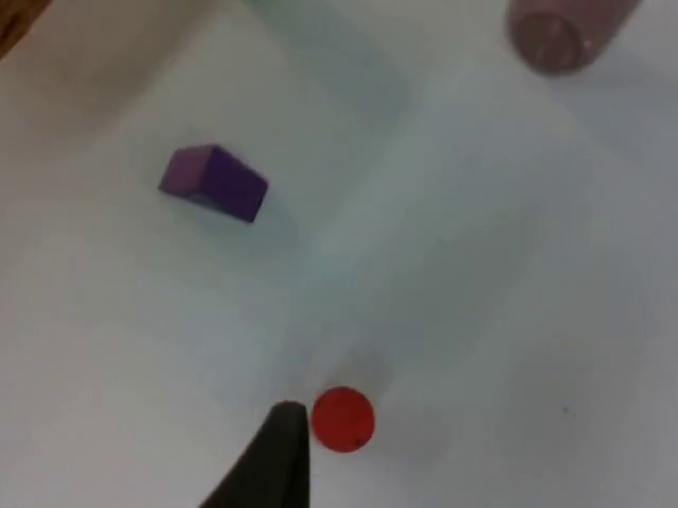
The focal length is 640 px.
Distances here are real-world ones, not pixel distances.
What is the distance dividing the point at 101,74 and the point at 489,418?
308 mm

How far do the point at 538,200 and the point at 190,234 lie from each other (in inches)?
8.21

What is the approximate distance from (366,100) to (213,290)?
153mm

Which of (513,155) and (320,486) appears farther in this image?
(513,155)

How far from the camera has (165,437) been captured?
341mm

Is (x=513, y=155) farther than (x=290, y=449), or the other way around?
(x=513, y=155)

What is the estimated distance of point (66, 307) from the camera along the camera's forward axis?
35.8 centimetres

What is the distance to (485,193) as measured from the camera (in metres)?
0.391

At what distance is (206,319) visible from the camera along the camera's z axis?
0.360 meters

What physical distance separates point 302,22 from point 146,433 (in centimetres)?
26.9

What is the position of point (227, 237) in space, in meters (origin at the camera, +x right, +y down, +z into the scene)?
(-0.064, -0.020, 0.374)

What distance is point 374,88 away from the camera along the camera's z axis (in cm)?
40.8

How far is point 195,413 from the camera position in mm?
345

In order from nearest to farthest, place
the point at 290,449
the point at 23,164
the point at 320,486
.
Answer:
the point at 290,449 < the point at 320,486 < the point at 23,164

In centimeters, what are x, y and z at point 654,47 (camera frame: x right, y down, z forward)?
(20.8, -14.8, 42.8)

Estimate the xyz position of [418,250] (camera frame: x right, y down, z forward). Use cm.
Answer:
(4.8, -1.3, 37.9)

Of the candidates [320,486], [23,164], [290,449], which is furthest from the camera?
[23,164]

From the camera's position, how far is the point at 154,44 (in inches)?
16.08

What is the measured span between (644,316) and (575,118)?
13.0cm

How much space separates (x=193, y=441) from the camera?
341mm

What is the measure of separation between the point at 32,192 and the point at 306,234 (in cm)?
16.0

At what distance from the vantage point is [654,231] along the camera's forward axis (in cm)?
39.0
